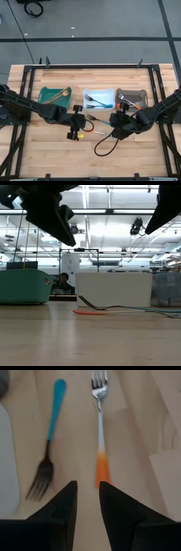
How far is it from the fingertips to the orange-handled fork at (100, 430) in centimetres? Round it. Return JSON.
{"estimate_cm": 15}
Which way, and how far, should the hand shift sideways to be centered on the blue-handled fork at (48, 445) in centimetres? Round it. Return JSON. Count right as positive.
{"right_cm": -5}
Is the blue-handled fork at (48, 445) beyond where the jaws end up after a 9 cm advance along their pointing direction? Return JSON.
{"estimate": true}
